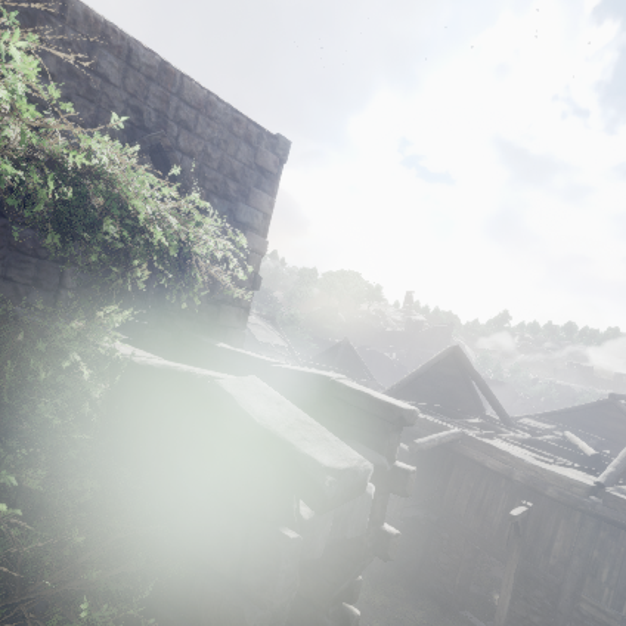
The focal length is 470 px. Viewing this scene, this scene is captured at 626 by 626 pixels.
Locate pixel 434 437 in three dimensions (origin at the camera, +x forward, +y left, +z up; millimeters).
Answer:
(16202, -4193, -4365)

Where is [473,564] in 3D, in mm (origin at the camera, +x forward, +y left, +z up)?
(15544, -5361, -8497)

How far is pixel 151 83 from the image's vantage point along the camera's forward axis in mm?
7970

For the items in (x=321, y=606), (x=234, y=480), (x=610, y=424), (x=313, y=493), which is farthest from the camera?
(x=610, y=424)

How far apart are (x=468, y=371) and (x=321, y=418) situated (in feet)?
59.9

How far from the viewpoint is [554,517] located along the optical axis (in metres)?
14.1

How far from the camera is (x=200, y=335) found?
8.93 m

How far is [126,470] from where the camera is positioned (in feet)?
10.3

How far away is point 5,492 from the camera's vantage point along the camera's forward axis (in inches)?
106

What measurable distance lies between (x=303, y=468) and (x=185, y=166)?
7.23 m

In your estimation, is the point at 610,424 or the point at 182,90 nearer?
the point at 182,90

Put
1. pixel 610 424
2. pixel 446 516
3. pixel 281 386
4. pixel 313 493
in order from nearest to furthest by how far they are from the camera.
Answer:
pixel 313 493 → pixel 281 386 → pixel 446 516 → pixel 610 424

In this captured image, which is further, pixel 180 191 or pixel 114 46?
pixel 180 191

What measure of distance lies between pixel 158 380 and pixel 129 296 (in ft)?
32.1

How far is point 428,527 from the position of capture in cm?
1688

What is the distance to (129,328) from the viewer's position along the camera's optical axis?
12535mm

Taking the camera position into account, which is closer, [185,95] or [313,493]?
[313,493]

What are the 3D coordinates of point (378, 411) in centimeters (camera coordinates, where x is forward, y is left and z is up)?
(610, -85, -130)

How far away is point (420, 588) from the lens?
645 inches

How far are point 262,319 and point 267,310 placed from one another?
55.9 ft

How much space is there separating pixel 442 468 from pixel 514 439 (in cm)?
441

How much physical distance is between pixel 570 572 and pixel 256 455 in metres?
14.3

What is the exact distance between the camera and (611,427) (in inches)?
1107
